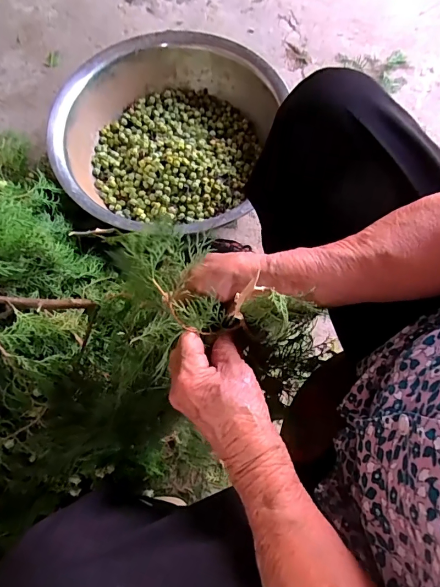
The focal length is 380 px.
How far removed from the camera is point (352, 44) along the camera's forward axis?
0.944 m

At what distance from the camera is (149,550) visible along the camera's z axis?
0.266m

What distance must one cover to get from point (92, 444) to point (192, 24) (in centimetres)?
102.3

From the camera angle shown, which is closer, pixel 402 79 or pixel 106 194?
pixel 106 194

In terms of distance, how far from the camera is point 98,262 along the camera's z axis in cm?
65.5

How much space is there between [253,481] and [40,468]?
42.7 centimetres

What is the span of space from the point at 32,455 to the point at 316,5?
1.184 meters

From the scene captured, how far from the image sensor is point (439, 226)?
28.6 cm

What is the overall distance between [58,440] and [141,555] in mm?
333

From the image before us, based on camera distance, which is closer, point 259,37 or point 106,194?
point 106,194

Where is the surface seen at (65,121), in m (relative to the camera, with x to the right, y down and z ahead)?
(-0.285, -0.316, 0.706)

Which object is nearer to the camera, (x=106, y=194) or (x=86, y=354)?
(x=86, y=354)

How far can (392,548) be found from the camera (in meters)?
0.250

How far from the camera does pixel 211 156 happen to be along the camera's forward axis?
0.784 metres

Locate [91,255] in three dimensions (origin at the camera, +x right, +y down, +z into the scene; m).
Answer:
(-0.225, -0.066, 0.668)

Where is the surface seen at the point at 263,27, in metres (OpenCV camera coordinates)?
(0.110, -0.669, 0.964)

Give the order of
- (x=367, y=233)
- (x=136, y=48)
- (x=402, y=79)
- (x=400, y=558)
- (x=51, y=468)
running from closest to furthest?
(x=400, y=558)
(x=367, y=233)
(x=51, y=468)
(x=136, y=48)
(x=402, y=79)

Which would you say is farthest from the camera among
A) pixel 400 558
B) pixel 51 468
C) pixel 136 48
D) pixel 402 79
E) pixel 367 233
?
pixel 402 79

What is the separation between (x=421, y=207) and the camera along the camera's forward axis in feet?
0.987

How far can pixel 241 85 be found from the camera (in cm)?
79.0

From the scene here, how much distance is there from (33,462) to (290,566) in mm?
443

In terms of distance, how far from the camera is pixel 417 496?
0.224m

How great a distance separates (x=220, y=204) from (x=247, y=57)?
0.292m
